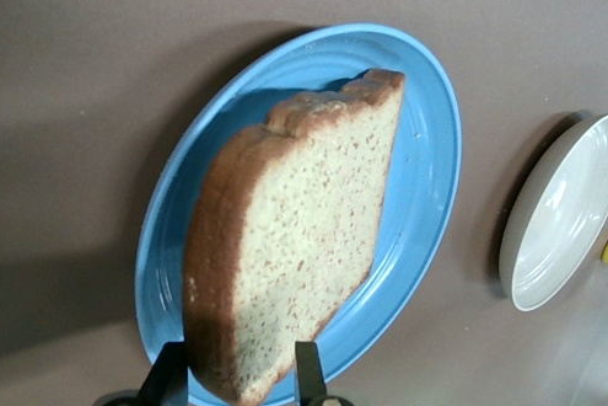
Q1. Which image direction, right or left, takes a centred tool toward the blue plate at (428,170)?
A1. right

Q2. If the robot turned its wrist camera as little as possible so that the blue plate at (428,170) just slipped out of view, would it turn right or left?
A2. left

